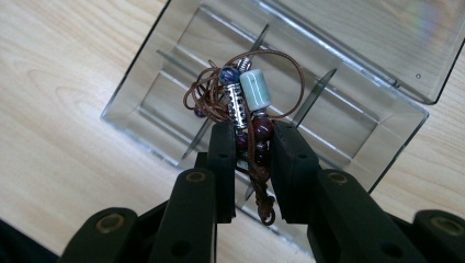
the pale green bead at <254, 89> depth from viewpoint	0.097 m
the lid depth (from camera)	0.192 m
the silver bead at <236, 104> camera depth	0.100 m
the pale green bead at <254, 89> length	0.016 m
